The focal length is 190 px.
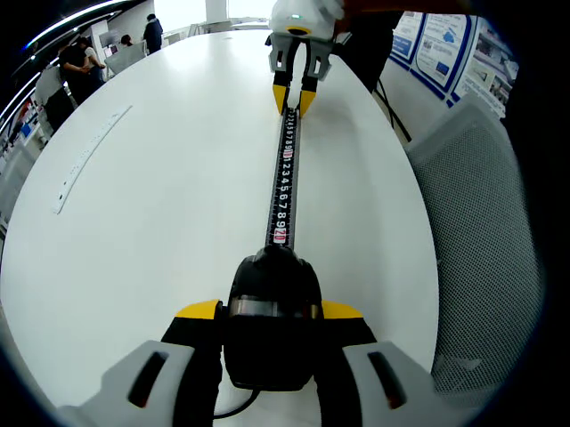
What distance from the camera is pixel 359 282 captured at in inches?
6.03

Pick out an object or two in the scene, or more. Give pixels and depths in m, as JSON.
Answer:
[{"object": "tape measure case", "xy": [272, 311], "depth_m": 0.065}]

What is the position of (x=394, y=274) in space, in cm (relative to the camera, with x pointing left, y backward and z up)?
(-11.8, -15.8, -5.8)

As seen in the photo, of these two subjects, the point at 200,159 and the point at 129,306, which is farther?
the point at 200,159

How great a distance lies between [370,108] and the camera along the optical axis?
31.5cm

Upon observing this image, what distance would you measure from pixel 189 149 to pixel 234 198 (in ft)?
0.339

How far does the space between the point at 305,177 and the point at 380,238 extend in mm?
106

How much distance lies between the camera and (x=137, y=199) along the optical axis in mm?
172

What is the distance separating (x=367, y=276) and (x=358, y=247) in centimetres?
2.9

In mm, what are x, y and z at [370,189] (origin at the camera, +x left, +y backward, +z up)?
(-111, -204, 33)

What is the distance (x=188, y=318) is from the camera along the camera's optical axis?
0.082 meters

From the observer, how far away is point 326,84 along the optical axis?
0.345 meters

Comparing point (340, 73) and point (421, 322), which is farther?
point (340, 73)

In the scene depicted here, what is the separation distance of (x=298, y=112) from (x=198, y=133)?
0.481ft

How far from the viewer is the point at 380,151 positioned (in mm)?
243

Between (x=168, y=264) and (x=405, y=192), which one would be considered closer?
(x=168, y=264)

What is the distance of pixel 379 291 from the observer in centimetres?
15.0

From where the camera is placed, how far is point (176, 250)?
0.152 metres
